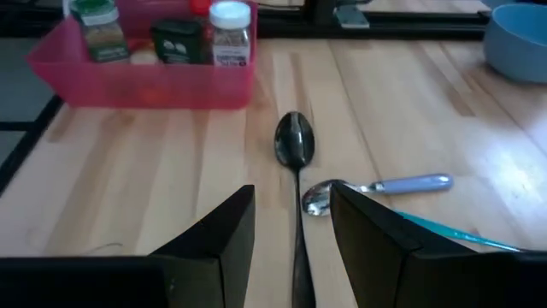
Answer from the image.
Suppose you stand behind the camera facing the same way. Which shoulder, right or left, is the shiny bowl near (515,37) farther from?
Left
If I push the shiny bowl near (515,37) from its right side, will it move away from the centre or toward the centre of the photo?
Toward the centre
